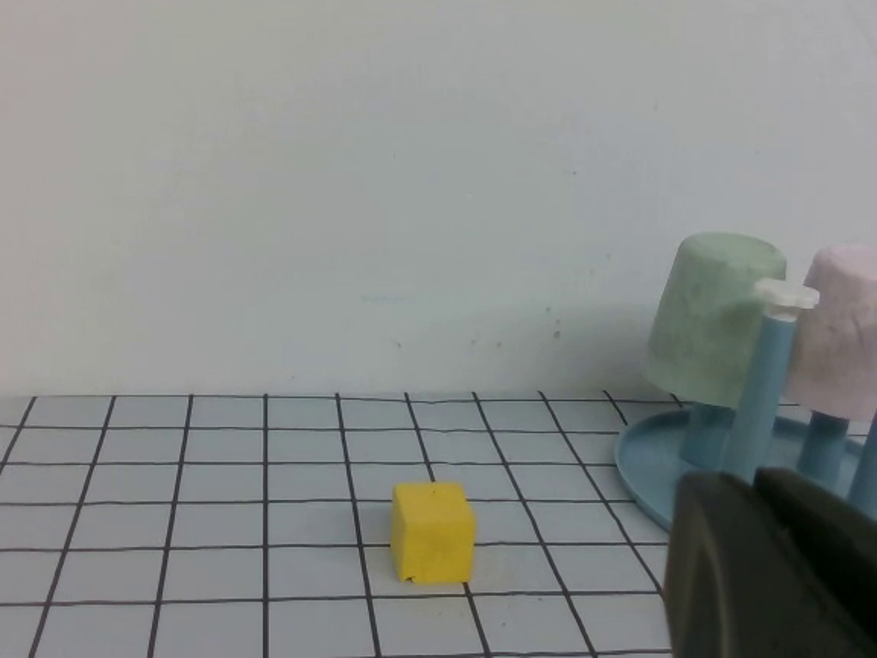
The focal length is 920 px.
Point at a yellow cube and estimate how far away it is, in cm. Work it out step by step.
Position in the image: (432, 528)
Opposite edges: (433, 484), (433, 582)
Size in the image = 582 - 484 = 98 px
Physical size ≈ 4.7 cm
Distance from the camera = focal length * physical size / size in the image = 920 * 4.7 / 98 = 44.1 cm
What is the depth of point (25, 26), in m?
0.527
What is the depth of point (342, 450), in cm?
56.8
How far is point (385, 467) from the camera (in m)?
0.555
